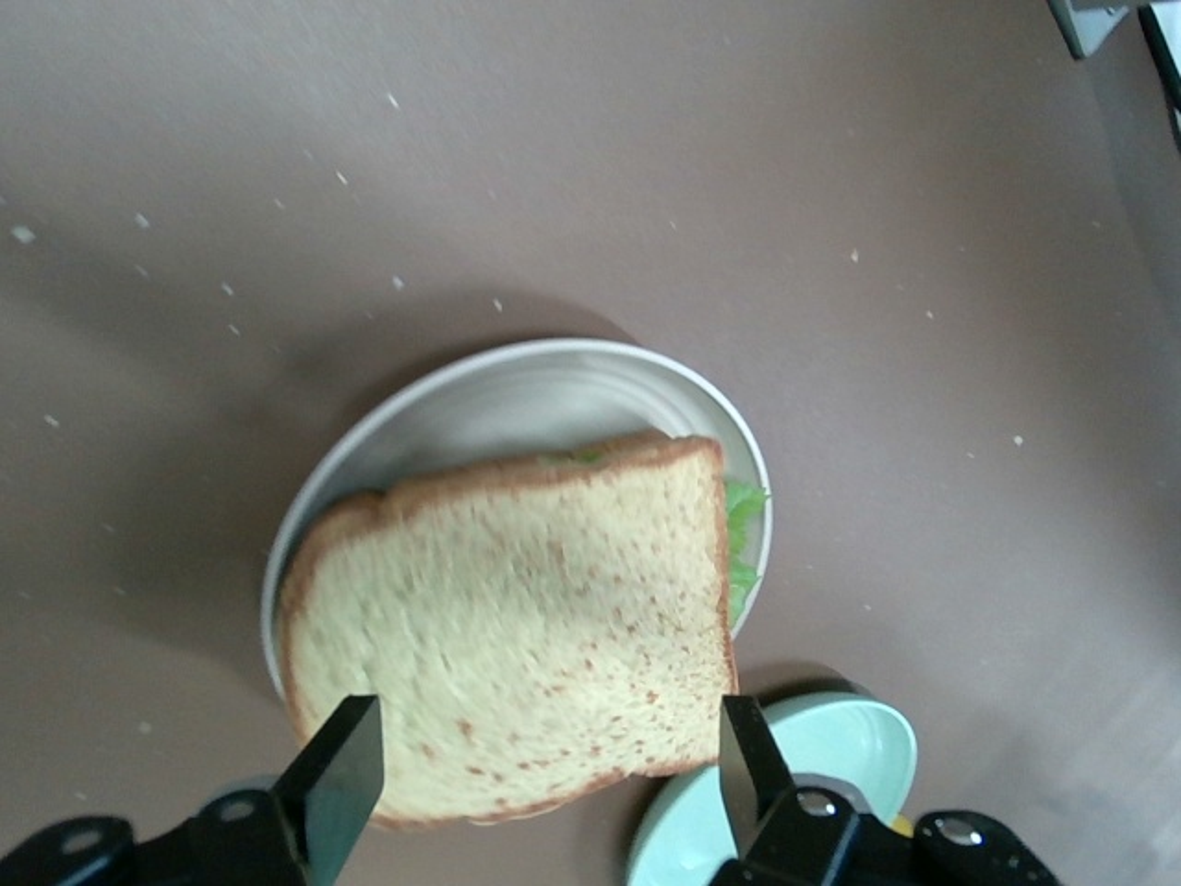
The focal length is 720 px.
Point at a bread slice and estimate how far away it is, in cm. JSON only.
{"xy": [526, 608], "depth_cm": 23.8}
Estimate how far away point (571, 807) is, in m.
0.38
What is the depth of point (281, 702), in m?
0.28
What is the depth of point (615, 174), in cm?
24.4
